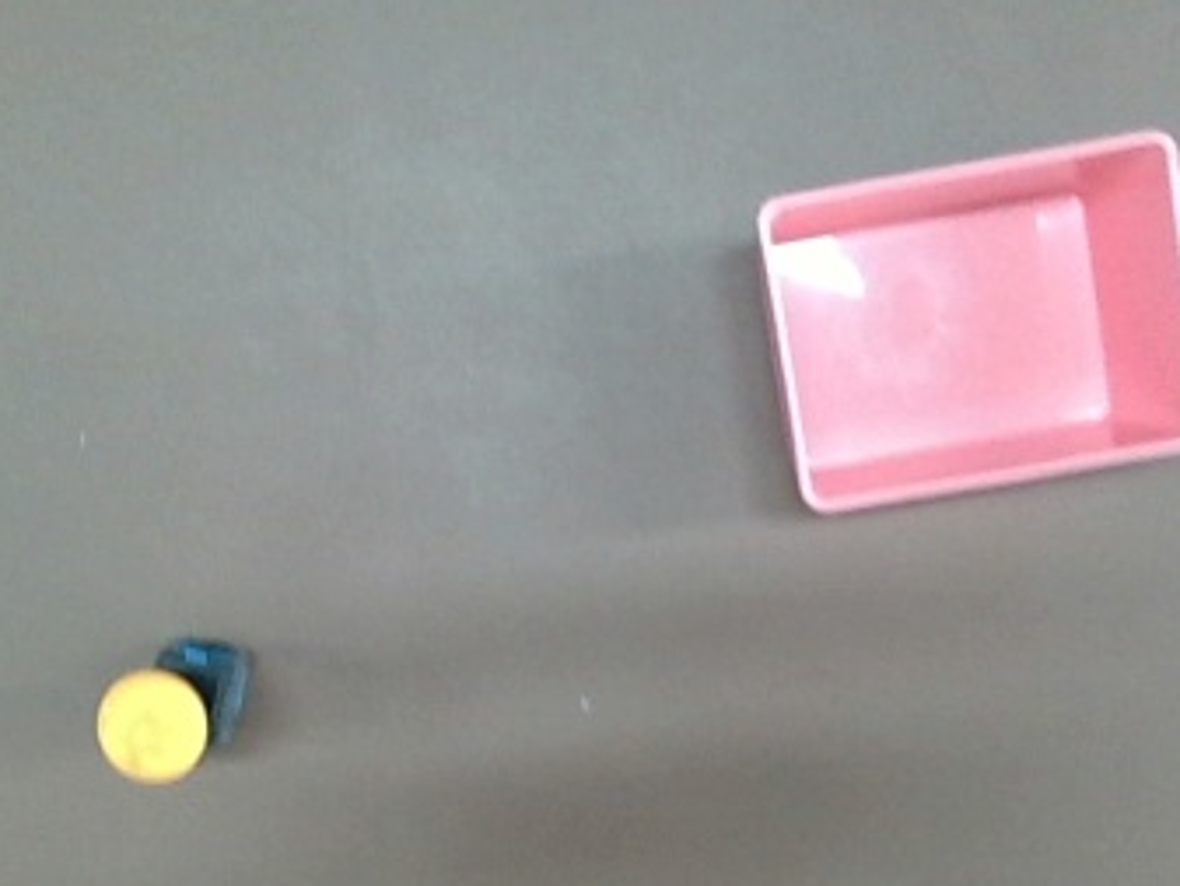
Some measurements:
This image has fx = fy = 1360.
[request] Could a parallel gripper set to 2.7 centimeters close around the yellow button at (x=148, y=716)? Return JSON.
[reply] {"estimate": false}
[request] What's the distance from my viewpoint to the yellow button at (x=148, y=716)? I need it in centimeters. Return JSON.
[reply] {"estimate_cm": 46.0}
